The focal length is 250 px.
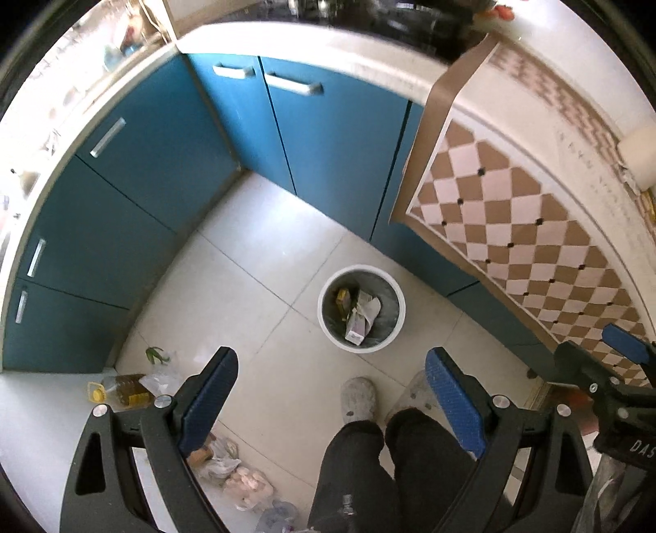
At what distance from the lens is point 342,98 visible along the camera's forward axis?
36.5 centimetres

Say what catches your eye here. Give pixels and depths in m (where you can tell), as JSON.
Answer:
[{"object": "grey liner", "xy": [389, 317], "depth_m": 0.775}, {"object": "pale tiled floor", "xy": [254, 253], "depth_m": 1.039}, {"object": "small green leafy scrap", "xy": [157, 355], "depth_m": 0.911}, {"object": "yellow cap", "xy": [98, 394]}, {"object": "blue cabinets", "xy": [123, 213], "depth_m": 0.635}]

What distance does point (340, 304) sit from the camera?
81.0 centimetres

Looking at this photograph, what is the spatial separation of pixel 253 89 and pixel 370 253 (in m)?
0.745

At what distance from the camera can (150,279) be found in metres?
0.951

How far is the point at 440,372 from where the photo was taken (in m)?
0.094

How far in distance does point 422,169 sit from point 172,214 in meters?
0.957

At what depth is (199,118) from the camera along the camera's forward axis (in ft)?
2.242

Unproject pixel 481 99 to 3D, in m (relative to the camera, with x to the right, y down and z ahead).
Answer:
(0.213, -0.244, 0.230)

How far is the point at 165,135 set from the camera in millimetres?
610

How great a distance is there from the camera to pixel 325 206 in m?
0.874

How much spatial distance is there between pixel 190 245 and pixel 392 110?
3.475 feet

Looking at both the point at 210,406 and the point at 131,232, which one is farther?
the point at 131,232

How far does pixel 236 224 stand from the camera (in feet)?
3.533

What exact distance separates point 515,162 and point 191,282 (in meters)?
1.179

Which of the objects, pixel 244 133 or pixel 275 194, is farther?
pixel 275 194

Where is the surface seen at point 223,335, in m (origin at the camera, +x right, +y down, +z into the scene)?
(-0.432, 0.245, 0.952)

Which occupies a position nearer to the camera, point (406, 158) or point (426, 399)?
point (406, 158)
